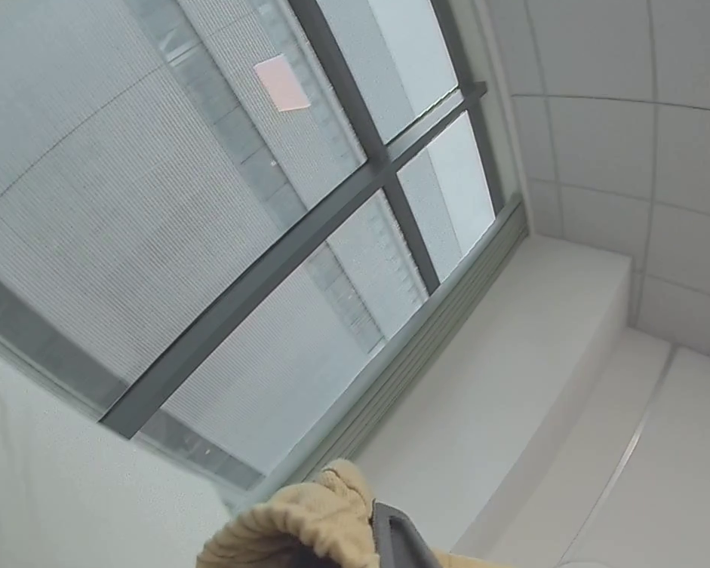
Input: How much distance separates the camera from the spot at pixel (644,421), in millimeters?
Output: It's roughly 2182 mm from the lens.
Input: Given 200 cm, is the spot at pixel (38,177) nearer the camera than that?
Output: yes
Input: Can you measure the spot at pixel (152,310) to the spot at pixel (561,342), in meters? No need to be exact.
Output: Looks like 2.15 m.
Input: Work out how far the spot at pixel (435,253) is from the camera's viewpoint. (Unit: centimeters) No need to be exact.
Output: I'd estimate 243 cm.
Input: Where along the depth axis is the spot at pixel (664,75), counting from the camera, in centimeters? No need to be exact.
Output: Roughly 140 cm.
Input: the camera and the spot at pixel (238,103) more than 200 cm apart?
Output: no
